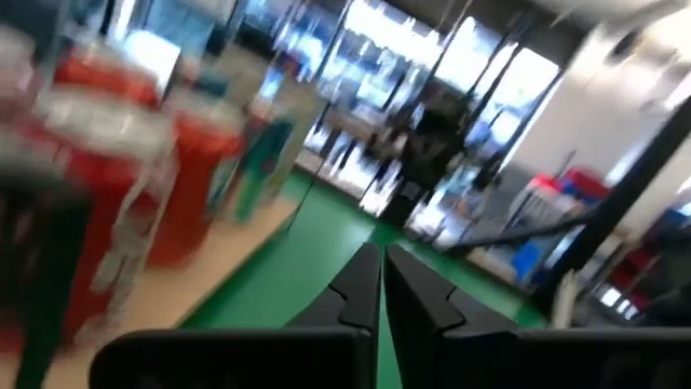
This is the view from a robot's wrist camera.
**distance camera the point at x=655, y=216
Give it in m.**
approx. 3.62 meters

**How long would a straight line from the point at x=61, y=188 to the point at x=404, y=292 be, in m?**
approx. 0.10 meters

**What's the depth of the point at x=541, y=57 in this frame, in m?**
approx. 4.09 meters

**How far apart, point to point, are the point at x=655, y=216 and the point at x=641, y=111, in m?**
approx. 1.29 meters

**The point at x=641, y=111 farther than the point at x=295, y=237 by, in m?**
approx. 3.49 meters

